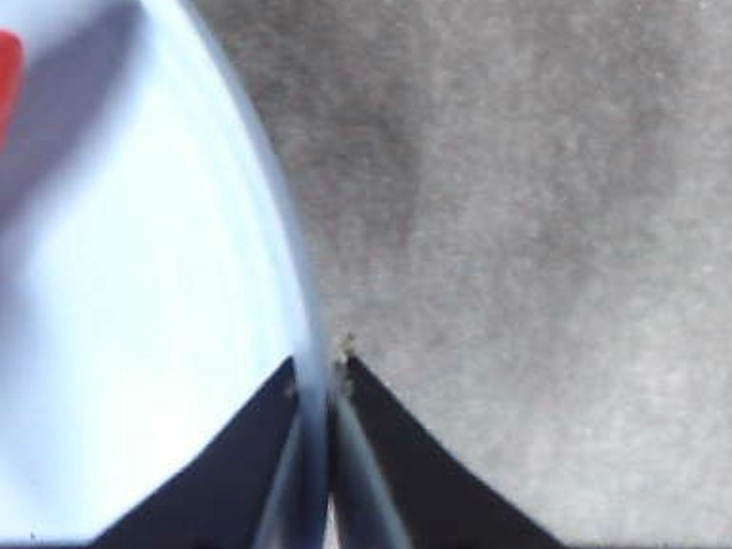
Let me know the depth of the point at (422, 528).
85 mm or so.
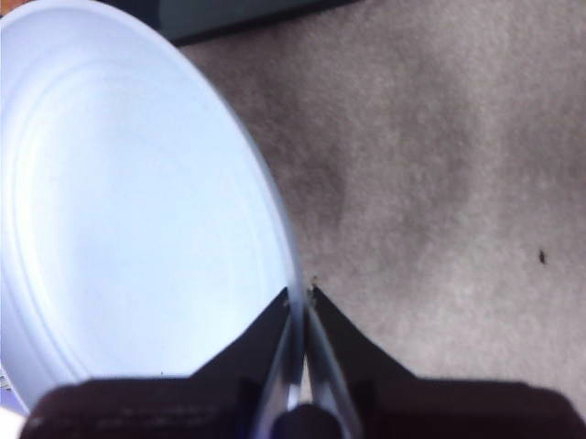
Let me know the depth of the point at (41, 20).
153 mm or so.
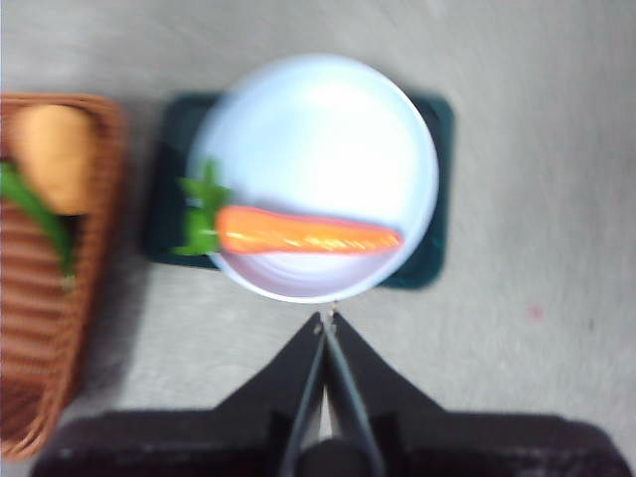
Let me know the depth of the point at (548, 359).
321 mm or so.
